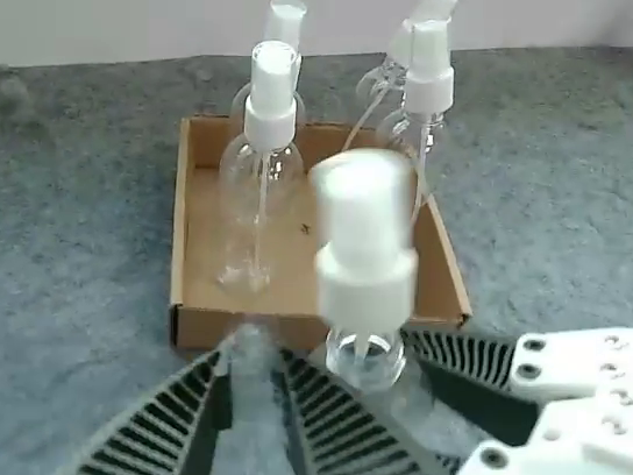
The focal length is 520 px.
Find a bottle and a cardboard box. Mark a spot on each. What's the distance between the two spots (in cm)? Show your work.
Bottle: pixel (262, 169), depth ≈ 23.9 cm
Cardboard box: pixel (205, 313), depth ≈ 25.3 cm
Difference in the image plane ≈ 7.2 cm
Depth difference = 25.3 − 23.9 = 1.4 cm
Distance = √(difference in the image plane² + depth difference²) = √(7.2² + 1.4²) = 7.3 cm
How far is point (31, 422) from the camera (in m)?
0.247
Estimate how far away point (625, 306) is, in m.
0.343
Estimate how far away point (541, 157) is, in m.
0.433
